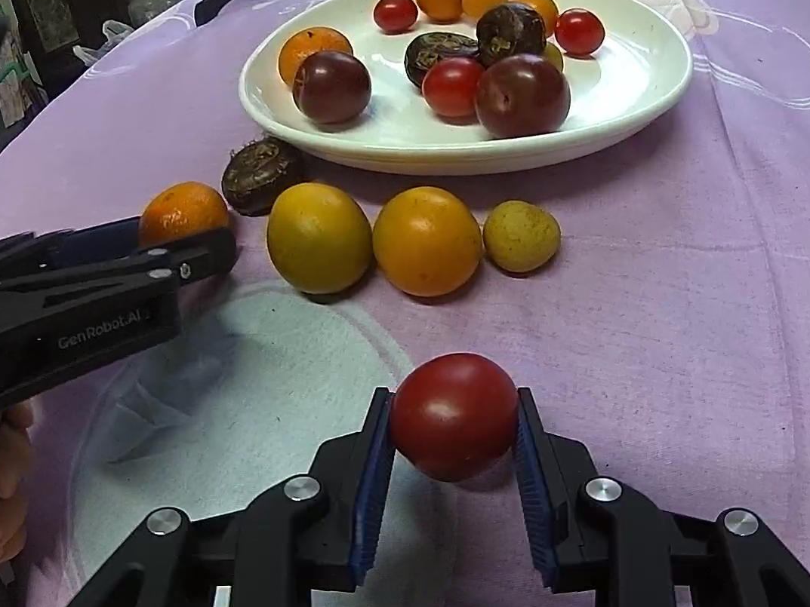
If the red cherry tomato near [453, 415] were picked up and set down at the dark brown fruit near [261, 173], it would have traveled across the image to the left.
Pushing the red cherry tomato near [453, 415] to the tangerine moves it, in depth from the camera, farther
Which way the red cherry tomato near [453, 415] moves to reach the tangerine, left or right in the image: left.
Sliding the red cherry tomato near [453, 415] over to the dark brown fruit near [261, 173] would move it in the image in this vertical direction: up.
